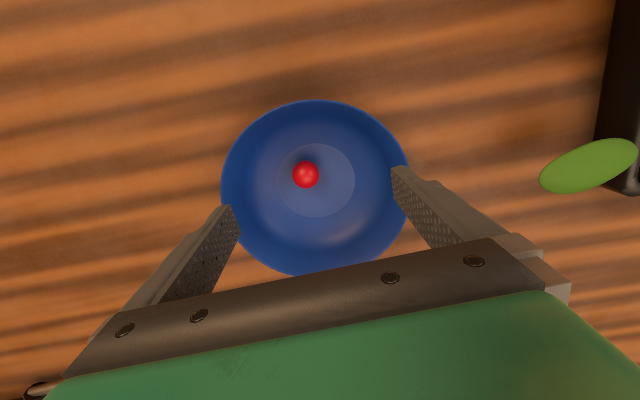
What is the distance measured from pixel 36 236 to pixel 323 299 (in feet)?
1.441

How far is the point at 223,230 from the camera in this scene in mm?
165

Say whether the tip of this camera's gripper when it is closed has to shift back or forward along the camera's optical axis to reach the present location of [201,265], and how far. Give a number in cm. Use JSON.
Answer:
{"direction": "back", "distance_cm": 5.5}

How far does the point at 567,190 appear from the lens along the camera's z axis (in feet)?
0.837

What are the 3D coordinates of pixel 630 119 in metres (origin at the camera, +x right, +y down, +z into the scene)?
(0.297, -0.077, 0.255)

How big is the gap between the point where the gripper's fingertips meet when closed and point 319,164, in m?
0.117

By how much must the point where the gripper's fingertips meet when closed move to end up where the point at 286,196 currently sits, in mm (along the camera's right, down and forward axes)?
(-34, -5, 123)

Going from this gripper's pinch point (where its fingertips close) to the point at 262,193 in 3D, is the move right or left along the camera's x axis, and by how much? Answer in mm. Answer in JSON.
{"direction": "left", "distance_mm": 59}

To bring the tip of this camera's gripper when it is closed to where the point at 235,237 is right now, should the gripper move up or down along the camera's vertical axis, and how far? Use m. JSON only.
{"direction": "down", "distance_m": 0.024}

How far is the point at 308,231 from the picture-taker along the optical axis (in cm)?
31.8

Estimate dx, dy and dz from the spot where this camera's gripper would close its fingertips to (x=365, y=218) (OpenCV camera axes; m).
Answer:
(0.057, 0.020, 0.121)

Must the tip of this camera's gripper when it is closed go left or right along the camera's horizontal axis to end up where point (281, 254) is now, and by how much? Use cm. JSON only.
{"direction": "left", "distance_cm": 3.8}

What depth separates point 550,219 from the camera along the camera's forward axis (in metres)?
0.336

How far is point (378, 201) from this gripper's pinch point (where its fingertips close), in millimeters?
132

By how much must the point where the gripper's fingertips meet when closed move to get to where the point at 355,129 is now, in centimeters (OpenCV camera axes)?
(4.0, -7.1, 8.0)

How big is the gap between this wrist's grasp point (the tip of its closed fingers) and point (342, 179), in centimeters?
12.3

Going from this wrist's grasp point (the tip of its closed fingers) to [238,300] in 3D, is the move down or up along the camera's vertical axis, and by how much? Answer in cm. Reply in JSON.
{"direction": "down", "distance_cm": 2.6}

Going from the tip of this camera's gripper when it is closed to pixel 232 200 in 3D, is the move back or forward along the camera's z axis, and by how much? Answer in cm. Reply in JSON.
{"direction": "forward", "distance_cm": 7.8}

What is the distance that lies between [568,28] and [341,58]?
0.220 m

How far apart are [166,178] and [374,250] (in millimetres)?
247
